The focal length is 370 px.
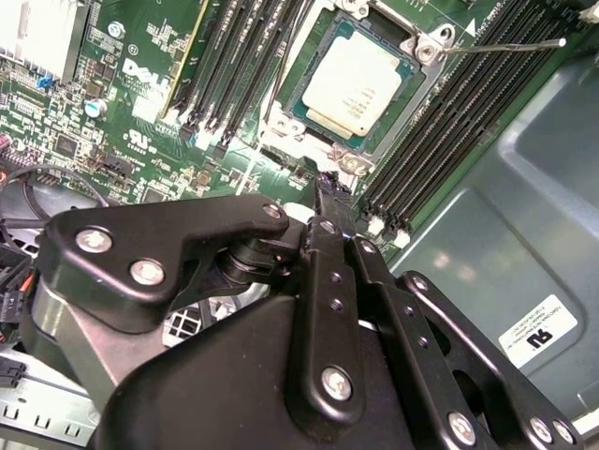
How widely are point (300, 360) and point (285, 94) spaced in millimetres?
167

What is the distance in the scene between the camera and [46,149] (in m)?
0.225

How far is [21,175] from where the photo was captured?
227mm

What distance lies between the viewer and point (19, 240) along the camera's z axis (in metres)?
0.256

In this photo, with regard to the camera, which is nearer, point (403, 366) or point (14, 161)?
point (403, 366)

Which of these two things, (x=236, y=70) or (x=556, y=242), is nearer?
(x=556, y=242)

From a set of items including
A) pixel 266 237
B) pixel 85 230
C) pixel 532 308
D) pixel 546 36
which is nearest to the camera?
pixel 85 230

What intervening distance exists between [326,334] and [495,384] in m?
0.052

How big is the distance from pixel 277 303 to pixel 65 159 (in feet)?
0.684

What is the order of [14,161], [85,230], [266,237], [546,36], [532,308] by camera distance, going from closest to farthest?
1. [85,230]
2. [266,237]
3. [532,308]
4. [546,36]
5. [14,161]

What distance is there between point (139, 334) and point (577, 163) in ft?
0.626

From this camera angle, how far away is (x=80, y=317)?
0.216ft

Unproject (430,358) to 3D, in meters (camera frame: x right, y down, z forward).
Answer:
(0.029, 0.030, 0.081)

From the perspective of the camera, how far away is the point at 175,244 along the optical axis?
0.264ft

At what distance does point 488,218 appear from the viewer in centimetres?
19.7

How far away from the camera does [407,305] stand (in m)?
0.098

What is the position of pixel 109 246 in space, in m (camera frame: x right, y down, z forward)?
(-0.036, 0.004, 0.070)

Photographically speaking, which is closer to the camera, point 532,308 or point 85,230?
point 85,230

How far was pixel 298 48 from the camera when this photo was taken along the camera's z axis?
192mm

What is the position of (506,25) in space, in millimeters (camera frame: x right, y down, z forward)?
(105, -100, 185)

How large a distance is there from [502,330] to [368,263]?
0.085 metres

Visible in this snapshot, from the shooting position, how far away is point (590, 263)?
0.138 metres

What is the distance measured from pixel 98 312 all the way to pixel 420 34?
0.189 meters
